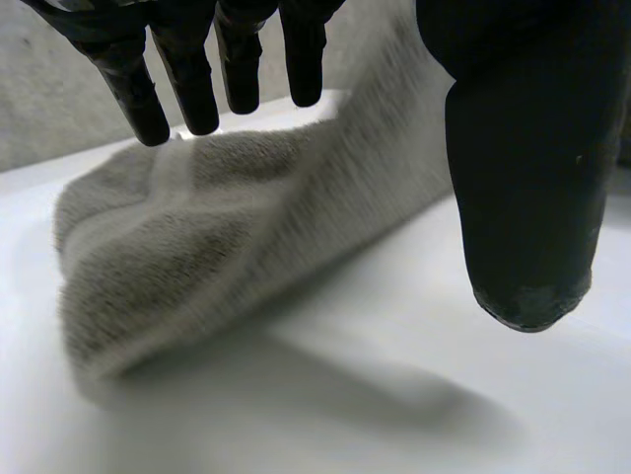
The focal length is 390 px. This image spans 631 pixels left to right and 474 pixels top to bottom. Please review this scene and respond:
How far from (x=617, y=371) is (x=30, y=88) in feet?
2.27

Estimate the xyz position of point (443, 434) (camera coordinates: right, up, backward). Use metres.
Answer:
(0.053, -0.081, -0.162)

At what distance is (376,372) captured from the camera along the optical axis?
188mm

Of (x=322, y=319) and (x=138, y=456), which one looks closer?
(x=138, y=456)

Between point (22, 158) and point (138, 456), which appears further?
point (22, 158)

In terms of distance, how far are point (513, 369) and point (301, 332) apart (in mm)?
108

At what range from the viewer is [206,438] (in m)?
0.16

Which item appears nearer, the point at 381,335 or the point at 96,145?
the point at 381,335

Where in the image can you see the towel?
(196, 247)

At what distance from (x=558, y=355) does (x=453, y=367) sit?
0.06 meters

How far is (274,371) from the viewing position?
0.621 ft

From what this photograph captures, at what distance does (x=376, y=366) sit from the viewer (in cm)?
19.1

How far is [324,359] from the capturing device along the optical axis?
0.639ft

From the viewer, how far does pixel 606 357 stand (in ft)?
0.62

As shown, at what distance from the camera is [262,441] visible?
0.523 ft

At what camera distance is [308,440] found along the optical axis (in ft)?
0.53

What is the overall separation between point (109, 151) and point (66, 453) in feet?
1.67

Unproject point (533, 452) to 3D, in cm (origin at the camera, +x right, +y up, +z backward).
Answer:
(8.7, -8.5, -15.4)
